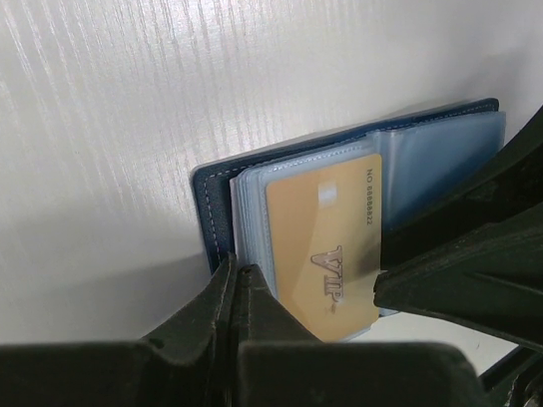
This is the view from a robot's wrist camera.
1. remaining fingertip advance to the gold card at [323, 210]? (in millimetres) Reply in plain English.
To be level with the gold card at [323, 210], the gripper must still advance 21 mm.
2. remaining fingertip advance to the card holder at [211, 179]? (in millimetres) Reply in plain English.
To be level with the card holder at [211, 179], the gripper must still advance 19 mm.
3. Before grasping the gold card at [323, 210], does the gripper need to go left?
No
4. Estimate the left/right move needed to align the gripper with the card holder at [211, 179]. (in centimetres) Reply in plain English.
Centering the tool tip on the card holder at [211, 179] calls for a sideways translation of 1.1 cm to the left.
